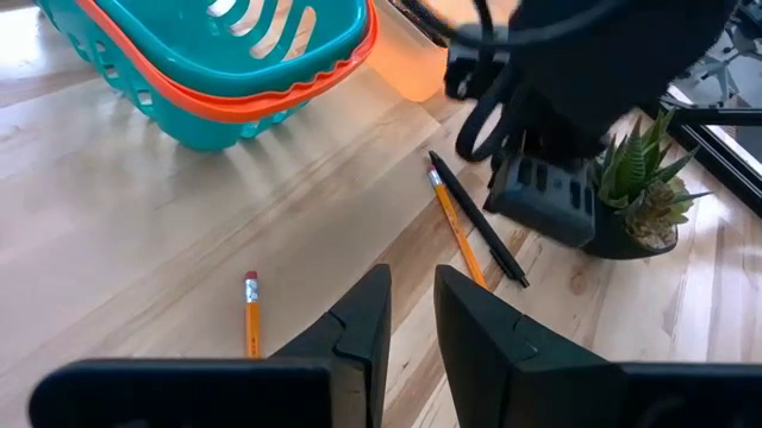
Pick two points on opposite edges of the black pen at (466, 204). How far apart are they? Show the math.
True size ≈ 14.9 cm
Opposite edges: (429, 152), (524, 287)
Size in pixels = √((524 - 429)² + (287 - 152)²) = 165 px
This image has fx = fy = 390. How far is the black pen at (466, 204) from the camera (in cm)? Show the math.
Distance from the camera = focal length · true size / size in pixels = 390 · 14.9 / 165 = 35.2 cm
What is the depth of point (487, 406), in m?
0.07
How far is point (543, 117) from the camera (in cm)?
22.3
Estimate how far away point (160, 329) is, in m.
0.21
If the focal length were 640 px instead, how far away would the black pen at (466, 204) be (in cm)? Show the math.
Distance from the camera = focal length · true size / size in pixels = 640 · 14.9 / 165 = 57.8 cm
